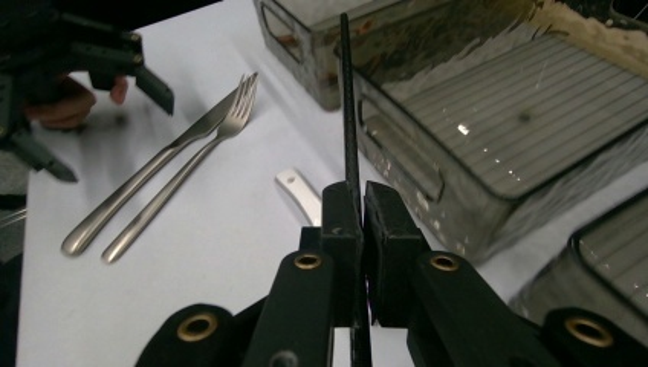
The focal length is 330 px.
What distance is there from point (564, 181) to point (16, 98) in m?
0.330

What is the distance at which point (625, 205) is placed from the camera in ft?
0.427

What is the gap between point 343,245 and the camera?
73 mm

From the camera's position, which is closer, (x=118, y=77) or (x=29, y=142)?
(x=29, y=142)

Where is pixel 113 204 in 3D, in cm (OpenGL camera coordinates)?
(-16.6, -1.6, -26.1)

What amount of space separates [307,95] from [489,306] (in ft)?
0.942

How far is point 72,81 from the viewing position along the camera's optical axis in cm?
29.0

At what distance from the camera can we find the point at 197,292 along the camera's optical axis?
0.212m

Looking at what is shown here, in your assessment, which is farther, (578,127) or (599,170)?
(578,127)

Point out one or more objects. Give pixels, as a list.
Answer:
- chopstick (349,115)

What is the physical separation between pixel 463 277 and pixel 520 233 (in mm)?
152

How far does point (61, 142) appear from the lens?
0.323m

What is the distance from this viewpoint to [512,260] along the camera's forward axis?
19.9cm

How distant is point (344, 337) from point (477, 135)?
183 mm

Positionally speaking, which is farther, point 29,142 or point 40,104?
point 40,104

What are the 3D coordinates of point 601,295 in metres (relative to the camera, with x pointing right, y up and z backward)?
(0.100, -0.041, -0.119)

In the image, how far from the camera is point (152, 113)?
332 mm

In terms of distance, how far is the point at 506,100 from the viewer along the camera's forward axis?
0.282 m
